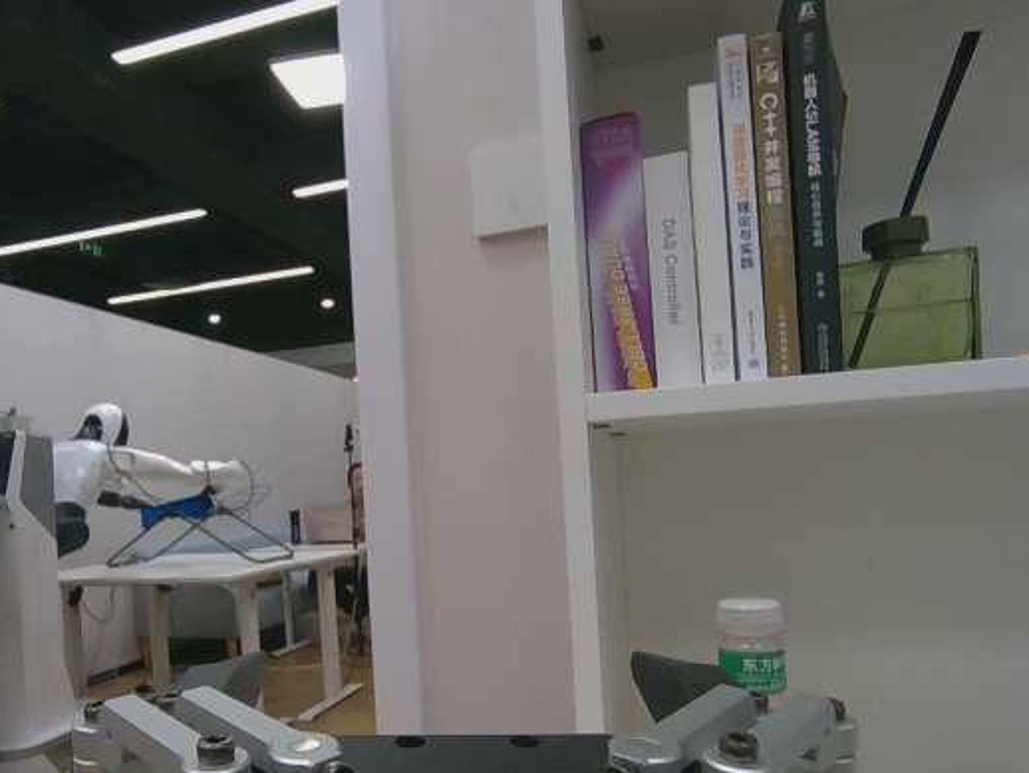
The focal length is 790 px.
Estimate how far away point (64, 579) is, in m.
3.240
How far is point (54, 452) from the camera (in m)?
2.792
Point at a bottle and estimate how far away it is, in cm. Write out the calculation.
Location: (749, 626)
Opposite edges: (720, 649), (783, 649)
Size in the image = 783 - 720 = 63 px
Actual size ≈ 3.9 cm
Depth = focal length · actual size / size in the image = 790 · 3.9 / 63 = 48.9 cm
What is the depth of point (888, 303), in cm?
54.5
